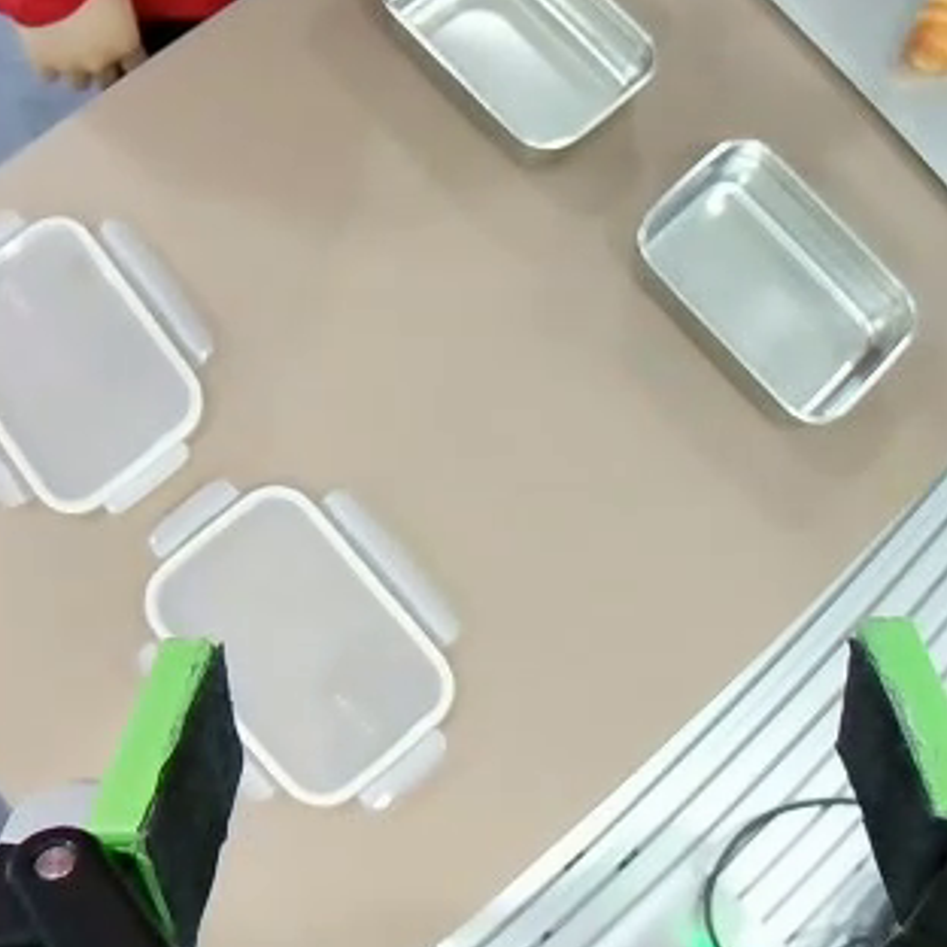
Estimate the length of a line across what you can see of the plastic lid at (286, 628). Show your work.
Actual span ≈ 18.8 cm
Edge pixels: (208, 529), (393, 762)
Span in pixels = √((393 − 208)² + (762 − 529)²) = 298 px
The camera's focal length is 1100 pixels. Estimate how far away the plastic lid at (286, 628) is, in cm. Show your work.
Distance = focal length × actual span ÷ span in pixels = 1100 × 18.8 ÷ 298 = 69.4 cm
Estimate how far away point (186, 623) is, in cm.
65.7
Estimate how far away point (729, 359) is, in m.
0.75
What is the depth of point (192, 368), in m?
0.70
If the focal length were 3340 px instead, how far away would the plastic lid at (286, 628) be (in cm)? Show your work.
Distance = focal length × actual span ÷ span in pixels = 3340 × 18.8 ÷ 298 = 210.7 cm
